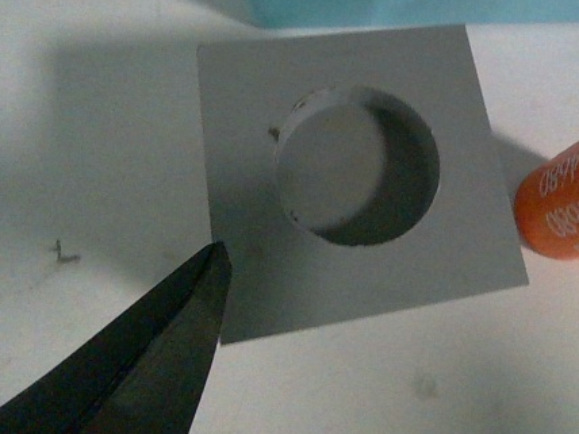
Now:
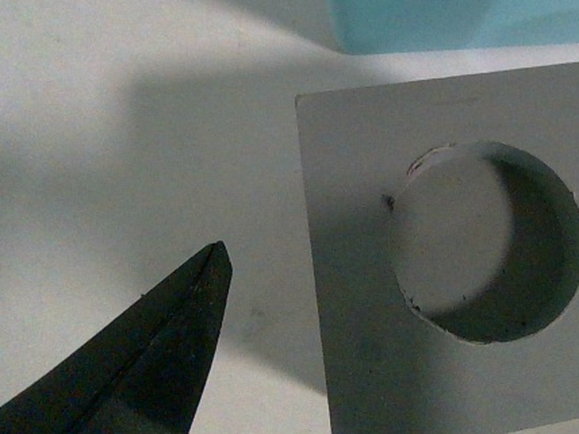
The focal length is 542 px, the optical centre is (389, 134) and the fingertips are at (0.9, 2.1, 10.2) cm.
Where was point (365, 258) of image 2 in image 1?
[251, 178]
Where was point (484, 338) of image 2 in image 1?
[352, 243]
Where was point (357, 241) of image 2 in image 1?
[245, 165]
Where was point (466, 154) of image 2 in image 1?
[347, 101]
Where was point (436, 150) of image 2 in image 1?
[318, 92]
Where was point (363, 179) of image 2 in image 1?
[252, 113]
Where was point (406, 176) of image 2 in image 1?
[291, 113]
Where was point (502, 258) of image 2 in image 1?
[376, 187]
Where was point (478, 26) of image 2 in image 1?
[373, 3]
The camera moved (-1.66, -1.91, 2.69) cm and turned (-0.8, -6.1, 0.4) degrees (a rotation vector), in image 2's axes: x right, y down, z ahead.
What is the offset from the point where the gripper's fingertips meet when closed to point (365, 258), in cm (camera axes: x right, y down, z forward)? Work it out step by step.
In image 1: (251, 178)
Lens distortion: small
Without the rotation = (251, 178) rotated by (0.8, 6.1, -0.4) degrees = (311, 170)
Parallax in y = 170 - 258 = -88 px
Pixels from centre = 170 - 134 = 36 px
Depth = (focal length * move down - pixels from centre * move ahead) / parallax = (542 * (-1.91) - 36 * 2.69) / (-88) = (-1035.22 - 96.84) / (-88) = -1132.06 / (-88) = 12.9 cm
Right of the camera = (x - centre x) * depth / focal length = (365 - 389) * 12.9 / 542 = -0.6 cm
Down from the camera = (y - centre y) * depth / focal length = (258 - 134) * 12.9 / 542 = 3.0 cm
Offset = (right, down, depth) - fingertips = (-0.6, 3.0, 12.9) - (0.9, 2.1, 10.2) = (-1.5, 0.9, 2.7) cm
Between the fingers? no
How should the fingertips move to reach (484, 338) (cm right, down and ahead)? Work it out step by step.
In image 1: (352, 243)
Lens distortion: small
Without the rotation = (352, 243) rotated by (0.8, 6.1, -0.4) degrees = (411, 235)
Parallax in y = 235 - 338 = -103 px
Pixels from centre = 235 - 134 = 101 px
Depth = (focal length * move down - pixels from centre * move ahead) / parallax = (542 * (-1.91) - 101 * 2.69) / (-103) = (-1035.22 - 271.69) / (-103) = -1306.91 / (-103) = 12.7 cm
Right of the camera = (x - centre x) * depth / focal length = (484 - 389) * 12.7 / 542 = 2.2 cm
Down from the camera = (y - centre y) * depth / focal length = (338 - 134) * 12.7 / 542 = 4.8 cm
Offset = (right, down, depth) - fingertips = (2.2, 4.8, 12.7) - (0.9, 2.1, 10.2) = (1.3, 2.7, 2.5) cm
Between the fingers? no
